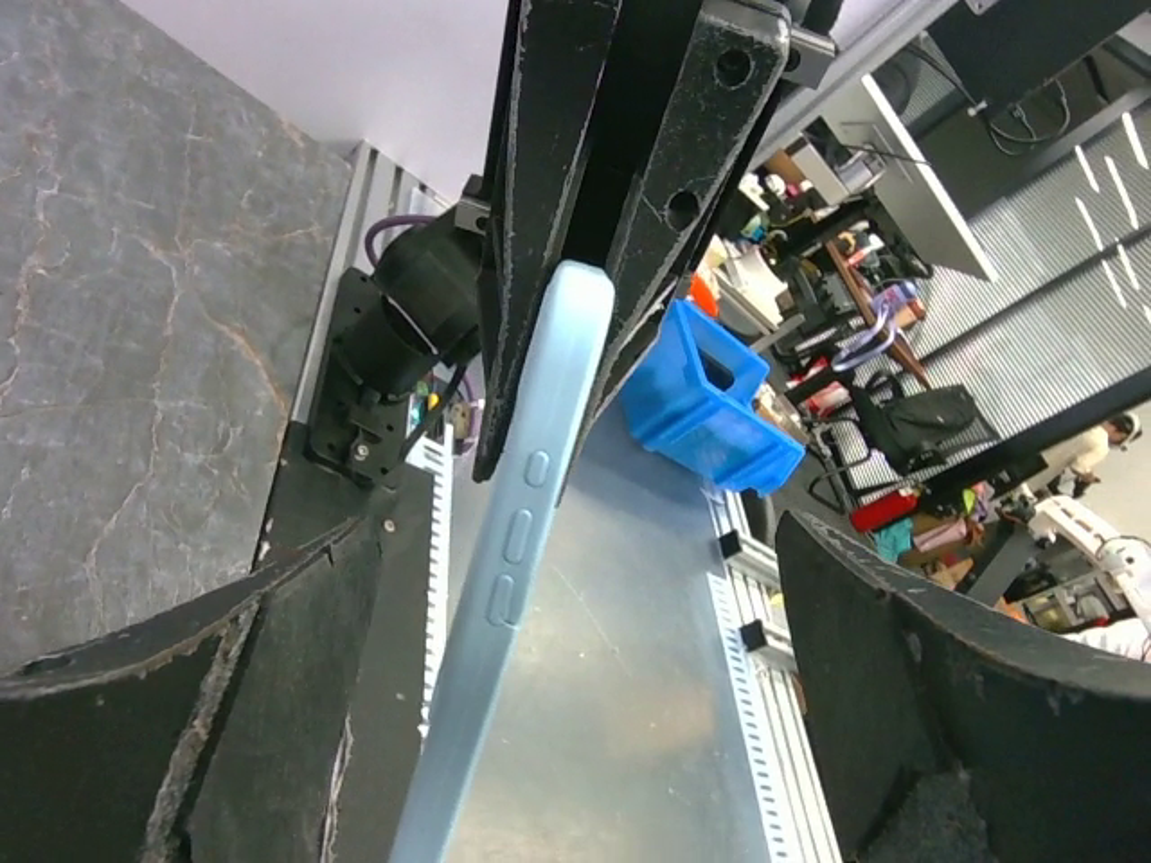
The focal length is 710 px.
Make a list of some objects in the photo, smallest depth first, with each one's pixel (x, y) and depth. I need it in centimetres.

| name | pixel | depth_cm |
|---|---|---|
| blue plastic bin | [689, 400] | 74.8 |
| black backpack | [916, 432] | 371.9 |
| red bag | [880, 513] | 403.2 |

